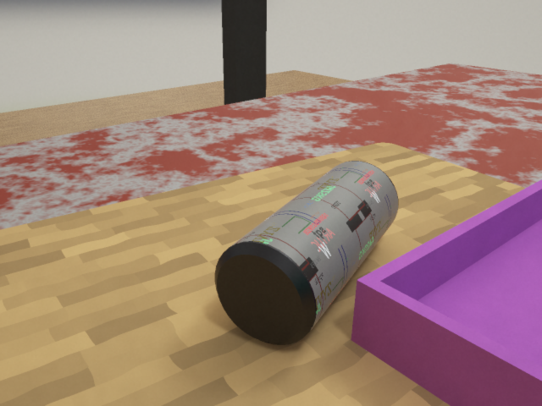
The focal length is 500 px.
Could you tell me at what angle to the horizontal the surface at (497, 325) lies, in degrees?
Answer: 0
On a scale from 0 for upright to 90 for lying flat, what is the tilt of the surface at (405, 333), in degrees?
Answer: 0
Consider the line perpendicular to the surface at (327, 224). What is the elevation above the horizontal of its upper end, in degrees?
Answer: 59
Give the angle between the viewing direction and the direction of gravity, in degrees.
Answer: 66
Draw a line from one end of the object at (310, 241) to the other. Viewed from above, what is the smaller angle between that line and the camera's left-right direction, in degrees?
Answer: 61
